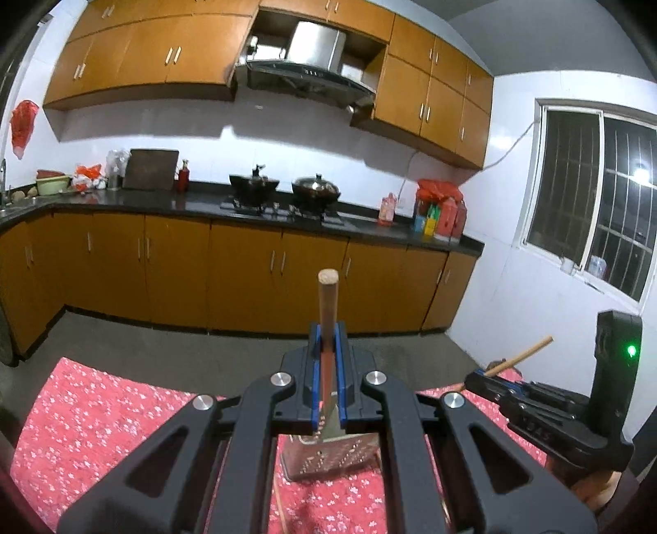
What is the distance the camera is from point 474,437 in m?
0.053

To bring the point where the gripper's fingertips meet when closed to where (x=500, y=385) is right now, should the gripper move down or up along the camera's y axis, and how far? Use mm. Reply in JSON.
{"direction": "down", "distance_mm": 65}

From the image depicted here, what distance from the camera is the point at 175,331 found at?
1.316 m

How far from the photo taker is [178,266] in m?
1.177

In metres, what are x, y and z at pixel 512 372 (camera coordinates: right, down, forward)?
(0.604, 0.340, 0.608)

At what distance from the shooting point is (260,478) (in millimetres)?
41

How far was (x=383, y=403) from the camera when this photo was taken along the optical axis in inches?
2.69

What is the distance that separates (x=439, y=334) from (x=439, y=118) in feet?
5.789

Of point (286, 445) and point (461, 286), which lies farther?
point (461, 286)

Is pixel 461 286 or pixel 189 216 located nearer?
pixel 189 216

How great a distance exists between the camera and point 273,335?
1563 millimetres

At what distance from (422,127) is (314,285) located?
129.8cm

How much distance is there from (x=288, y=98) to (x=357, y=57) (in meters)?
0.678

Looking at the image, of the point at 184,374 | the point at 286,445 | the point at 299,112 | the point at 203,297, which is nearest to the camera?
the point at 286,445

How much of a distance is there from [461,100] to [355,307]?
180.4 centimetres

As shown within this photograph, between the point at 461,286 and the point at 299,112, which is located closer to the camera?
the point at 299,112

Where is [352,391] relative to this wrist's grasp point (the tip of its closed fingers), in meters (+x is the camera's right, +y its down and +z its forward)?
(0.009, 0.006, -0.055)

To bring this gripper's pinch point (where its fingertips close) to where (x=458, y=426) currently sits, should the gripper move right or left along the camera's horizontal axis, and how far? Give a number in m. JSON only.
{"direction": "right", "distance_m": 0.038}

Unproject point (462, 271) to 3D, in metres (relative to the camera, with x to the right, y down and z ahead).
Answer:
(1.061, 0.028, 1.781)

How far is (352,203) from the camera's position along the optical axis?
1.918 m

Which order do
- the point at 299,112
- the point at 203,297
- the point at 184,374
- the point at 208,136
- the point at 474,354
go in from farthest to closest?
the point at 474,354 > the point at 299,112 > the point at 208,136 > the point at 203,297 > the point at 184,374

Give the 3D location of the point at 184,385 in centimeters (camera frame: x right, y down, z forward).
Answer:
(-69.0, 56.8, 98.5)

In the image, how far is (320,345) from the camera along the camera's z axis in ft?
0.359

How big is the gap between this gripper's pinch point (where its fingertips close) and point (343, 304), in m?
1.458

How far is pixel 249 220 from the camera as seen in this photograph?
1.204 m

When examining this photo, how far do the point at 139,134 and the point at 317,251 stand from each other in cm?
156.5

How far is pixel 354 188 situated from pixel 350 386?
1.930 meters
